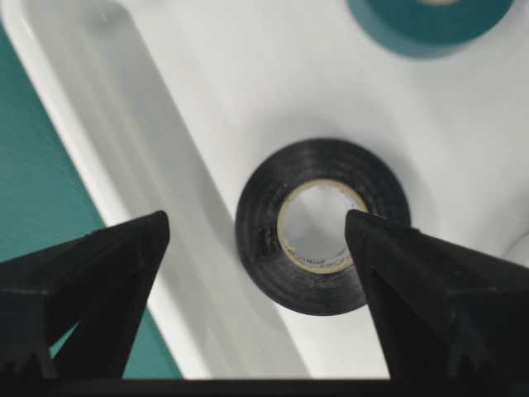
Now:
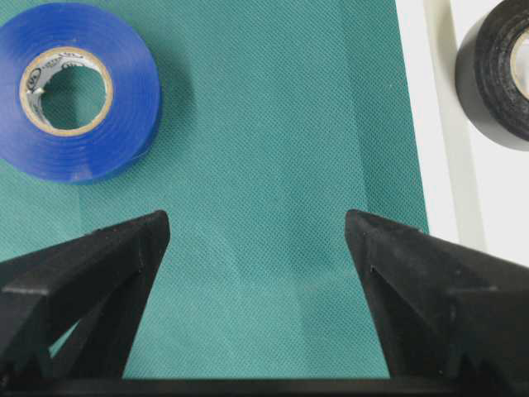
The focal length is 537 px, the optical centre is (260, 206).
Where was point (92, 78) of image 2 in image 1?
out of view
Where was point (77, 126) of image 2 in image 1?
out of view
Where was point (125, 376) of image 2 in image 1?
on the gripper
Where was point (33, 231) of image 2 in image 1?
out of view
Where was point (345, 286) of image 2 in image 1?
out of view
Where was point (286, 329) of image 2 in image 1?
out of view
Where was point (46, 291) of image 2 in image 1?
on the gripper
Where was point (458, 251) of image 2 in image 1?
on the gripper
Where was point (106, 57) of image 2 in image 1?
out of view
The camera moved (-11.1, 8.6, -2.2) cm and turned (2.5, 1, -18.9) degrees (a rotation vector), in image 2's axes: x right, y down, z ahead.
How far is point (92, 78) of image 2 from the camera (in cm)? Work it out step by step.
Same point in image 1: out of view, so can't triangulate
Depth by eye: about 24.0 cm
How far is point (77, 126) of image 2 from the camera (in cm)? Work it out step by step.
Same point in image 1: out of view, so can't triangulate
Depth by eye: about 24.0 cm
